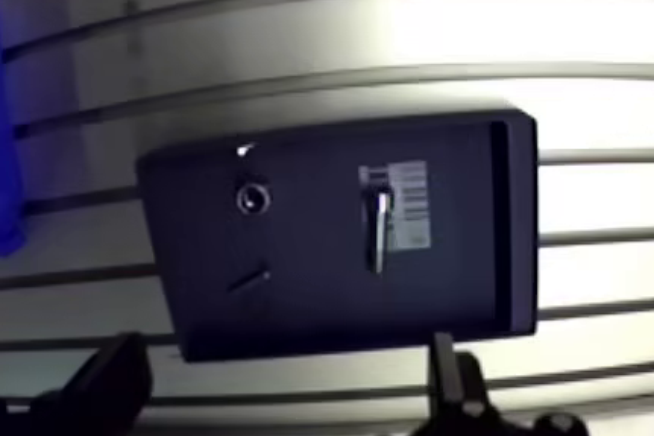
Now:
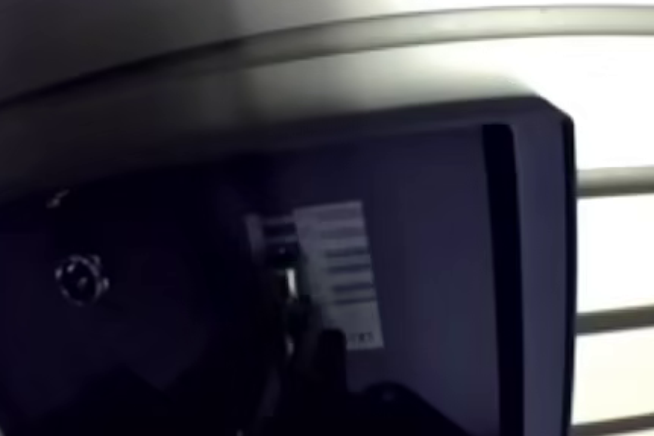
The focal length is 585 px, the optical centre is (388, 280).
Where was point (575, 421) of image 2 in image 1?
[540, 304]
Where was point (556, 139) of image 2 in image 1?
[528, 131]
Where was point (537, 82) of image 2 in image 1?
[517, 102]
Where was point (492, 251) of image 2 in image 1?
[492, 192]
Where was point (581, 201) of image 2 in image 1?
[541, 167]
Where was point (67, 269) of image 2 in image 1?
[246, 192]
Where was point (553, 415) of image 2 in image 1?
[527, 284]
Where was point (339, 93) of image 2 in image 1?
[414, 103]
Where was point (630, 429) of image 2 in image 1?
[576, 315]
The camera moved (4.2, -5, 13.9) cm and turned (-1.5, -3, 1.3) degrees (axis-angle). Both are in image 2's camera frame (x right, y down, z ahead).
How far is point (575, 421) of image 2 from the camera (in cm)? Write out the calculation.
Same point in image 1: (540, 304)
Lens distortion: too large to triangulate
Estimated depth ~ 21.2 cm
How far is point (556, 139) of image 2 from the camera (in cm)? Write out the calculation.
Same point in image 1: (528, 131)
Lens distortion: too large to triangulate
Estimated depth ~ 13.6 cm
